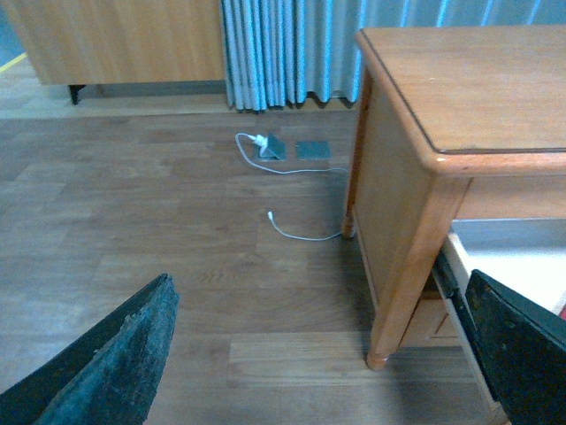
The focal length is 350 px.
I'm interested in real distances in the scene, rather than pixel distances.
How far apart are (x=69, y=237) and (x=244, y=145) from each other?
669mm

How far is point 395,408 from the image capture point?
63.7cm

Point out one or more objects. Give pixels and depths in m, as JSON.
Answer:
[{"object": "wooden floor", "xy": [177, 221], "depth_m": 1.031}]

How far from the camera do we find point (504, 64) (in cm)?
49.1

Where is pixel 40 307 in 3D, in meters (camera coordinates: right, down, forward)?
(-0.571, 0.212, 0.822)

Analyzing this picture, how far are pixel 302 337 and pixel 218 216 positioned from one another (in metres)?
0.457

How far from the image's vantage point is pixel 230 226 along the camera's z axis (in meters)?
1.014

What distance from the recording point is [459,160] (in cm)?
32.4

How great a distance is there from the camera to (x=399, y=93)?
0.428m

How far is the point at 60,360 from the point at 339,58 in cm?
162.2

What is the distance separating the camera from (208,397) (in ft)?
2.180

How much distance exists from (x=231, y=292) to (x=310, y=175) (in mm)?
520

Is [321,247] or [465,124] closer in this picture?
[465,124]

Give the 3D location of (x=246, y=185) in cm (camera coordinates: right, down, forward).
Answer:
(-12.0, -10.5, 115.8)

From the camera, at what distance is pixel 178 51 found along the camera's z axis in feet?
4.831

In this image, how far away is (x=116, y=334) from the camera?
0.072 metres

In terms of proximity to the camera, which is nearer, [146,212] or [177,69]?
[146,212]

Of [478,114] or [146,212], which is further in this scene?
[146,212]
